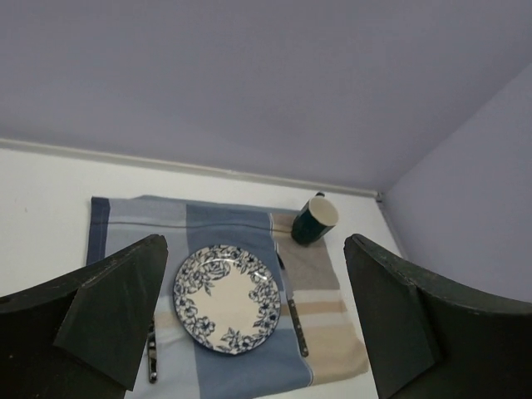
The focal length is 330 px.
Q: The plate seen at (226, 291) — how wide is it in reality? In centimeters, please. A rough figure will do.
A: around 21 centimeters
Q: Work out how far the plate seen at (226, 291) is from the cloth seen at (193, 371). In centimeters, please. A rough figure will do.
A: around 15 centimeters
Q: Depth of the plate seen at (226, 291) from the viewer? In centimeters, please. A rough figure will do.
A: around 63 centimeters
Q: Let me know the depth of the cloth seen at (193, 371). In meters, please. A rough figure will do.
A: around 0.53 meters
